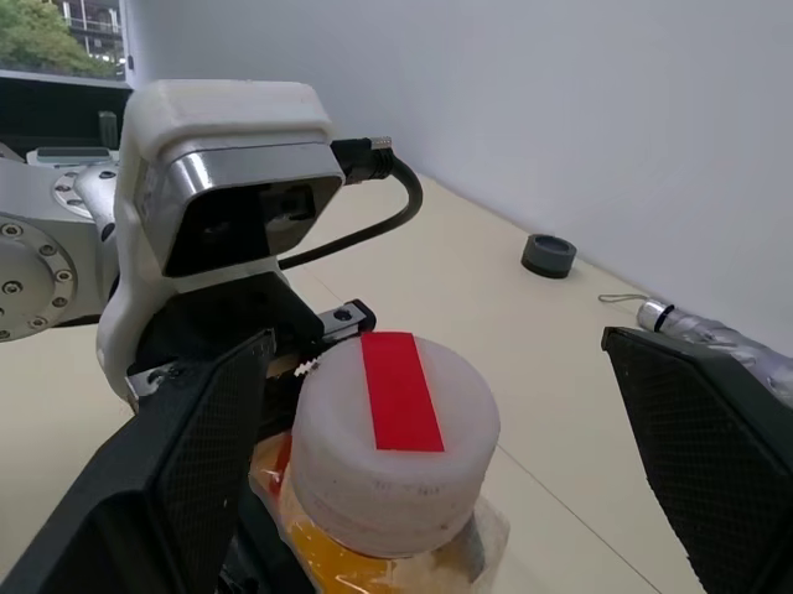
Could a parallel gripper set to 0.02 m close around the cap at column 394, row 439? Nope
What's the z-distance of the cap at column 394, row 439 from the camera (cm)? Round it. Roughly 9 cm
